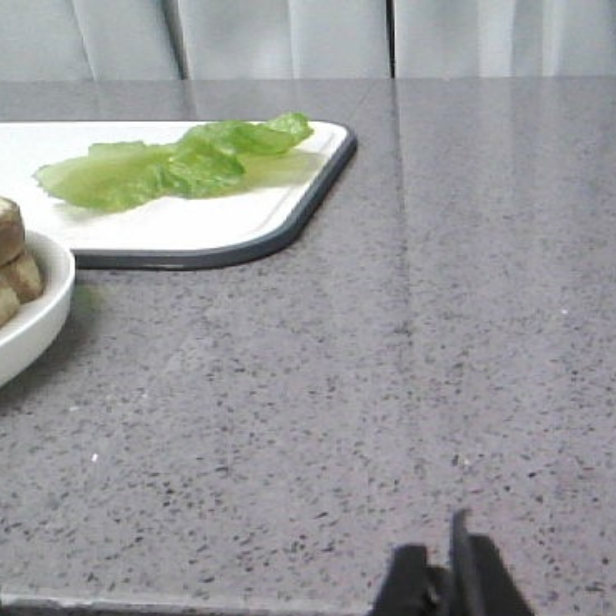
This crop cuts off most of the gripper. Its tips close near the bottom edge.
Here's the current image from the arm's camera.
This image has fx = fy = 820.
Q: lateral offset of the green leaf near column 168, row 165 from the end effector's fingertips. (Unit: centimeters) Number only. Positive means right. -15.0
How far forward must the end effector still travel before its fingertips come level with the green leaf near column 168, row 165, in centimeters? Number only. 36.7
